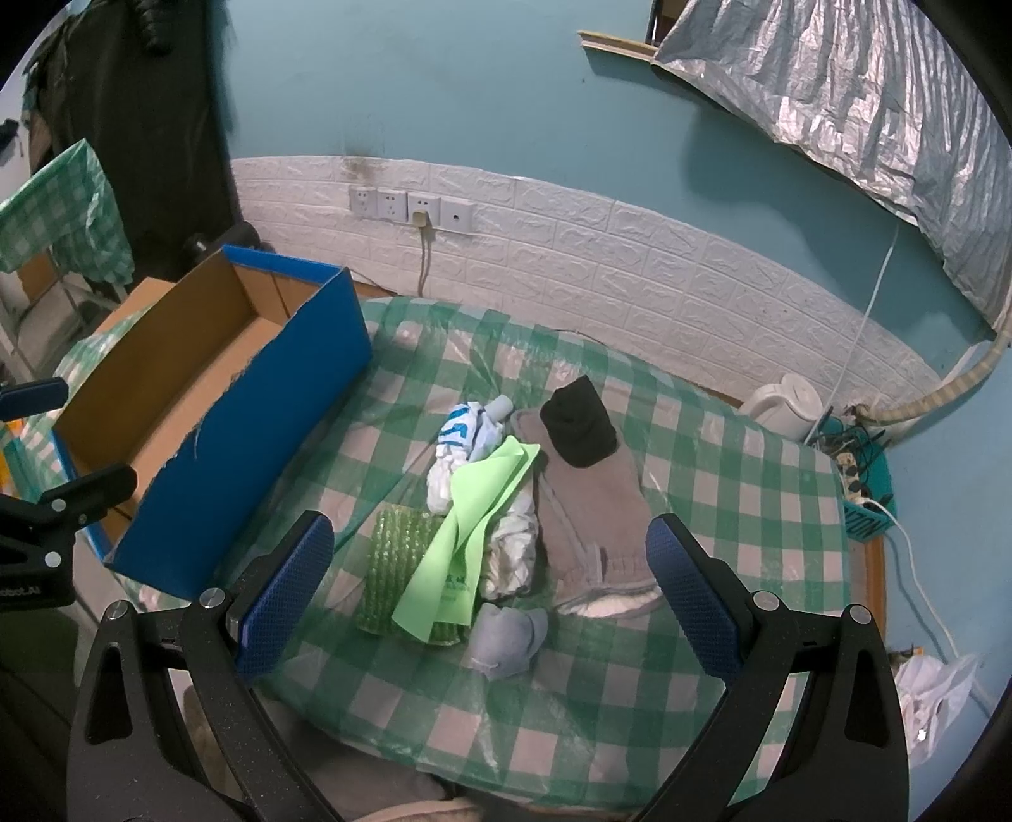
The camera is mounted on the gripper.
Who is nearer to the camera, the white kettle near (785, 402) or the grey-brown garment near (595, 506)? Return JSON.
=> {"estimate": "grey-brown garment"}
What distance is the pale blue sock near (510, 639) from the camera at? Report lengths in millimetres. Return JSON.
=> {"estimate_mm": 221}
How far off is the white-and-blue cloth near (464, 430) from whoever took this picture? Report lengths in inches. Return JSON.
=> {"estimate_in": 12.2}
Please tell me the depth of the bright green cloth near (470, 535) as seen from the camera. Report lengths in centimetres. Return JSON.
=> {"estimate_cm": 27.6}
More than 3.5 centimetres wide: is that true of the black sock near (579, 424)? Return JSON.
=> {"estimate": true}
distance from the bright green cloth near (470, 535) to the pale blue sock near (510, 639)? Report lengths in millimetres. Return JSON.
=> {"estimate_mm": 83}
